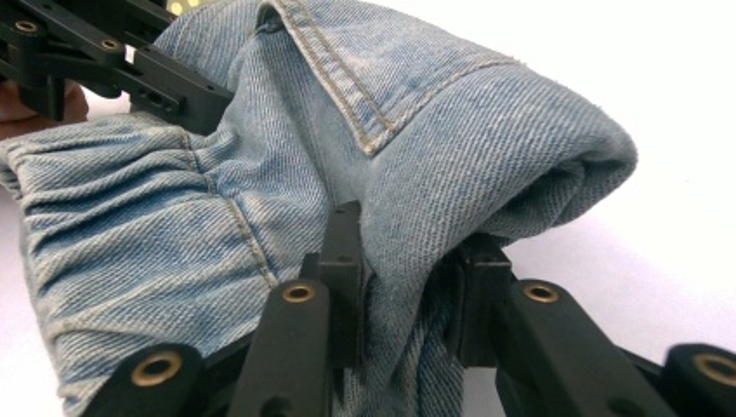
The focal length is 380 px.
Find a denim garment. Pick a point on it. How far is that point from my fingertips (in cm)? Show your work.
Where the fingertips would meet: pixel (397, 230), depth ≈ 11.2 cm
Denim garment: pixel (384, 115), depth ≈ 8.4 cm
Ahead = object depth - fingertip depth = 8.4 - 11.2 = -2.8 cm
Right of the fingertips ≈ -0.5 cm
Down from the fingertips ≈ -2.7 cm
Total distance = √(ahead² + right² + down²) = √((-2.8)² + (-0.5)² + (-2.7)²) = 3.9 cm
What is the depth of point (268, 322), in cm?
6.2
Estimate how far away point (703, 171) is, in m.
0.151
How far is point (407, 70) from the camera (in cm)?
8.5
